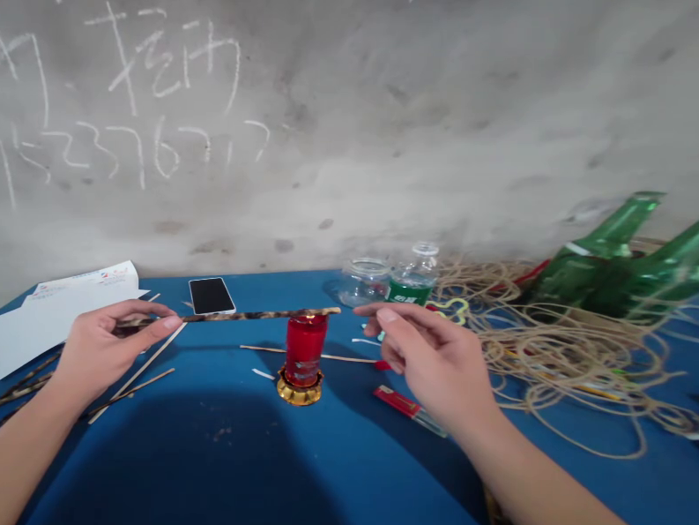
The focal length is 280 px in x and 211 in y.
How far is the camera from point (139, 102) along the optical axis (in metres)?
0.404

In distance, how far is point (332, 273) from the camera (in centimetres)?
70.9

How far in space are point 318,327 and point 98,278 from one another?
59.3cm

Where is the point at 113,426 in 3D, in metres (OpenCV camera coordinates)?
(-0.246, 0.243, 0.222)

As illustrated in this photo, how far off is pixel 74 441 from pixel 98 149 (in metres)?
0.613

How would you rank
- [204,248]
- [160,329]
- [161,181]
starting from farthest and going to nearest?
[204,248], [161,181], [160,329]

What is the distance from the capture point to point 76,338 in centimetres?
17.2

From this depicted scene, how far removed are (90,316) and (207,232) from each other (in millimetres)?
447

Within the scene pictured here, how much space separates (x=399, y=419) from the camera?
1.133ft

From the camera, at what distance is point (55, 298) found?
15.93 inches

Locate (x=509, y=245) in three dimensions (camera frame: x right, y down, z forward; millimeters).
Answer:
(370, -53, 899)

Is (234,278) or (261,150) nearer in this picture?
(261,150)

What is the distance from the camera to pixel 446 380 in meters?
0.238

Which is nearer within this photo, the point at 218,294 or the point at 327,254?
the point at 218,294

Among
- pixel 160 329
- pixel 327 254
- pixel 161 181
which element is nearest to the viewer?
pixel 160 329

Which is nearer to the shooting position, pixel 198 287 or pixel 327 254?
pixel 198 287

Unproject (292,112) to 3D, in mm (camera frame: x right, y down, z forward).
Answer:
(-103, -363, 523)

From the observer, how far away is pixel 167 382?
0.967ft

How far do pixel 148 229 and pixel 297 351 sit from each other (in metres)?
0.517

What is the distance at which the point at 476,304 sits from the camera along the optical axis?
2.112ft

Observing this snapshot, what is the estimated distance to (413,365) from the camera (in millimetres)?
241

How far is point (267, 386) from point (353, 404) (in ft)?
0.346

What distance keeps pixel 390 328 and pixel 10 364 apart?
0.498 meters
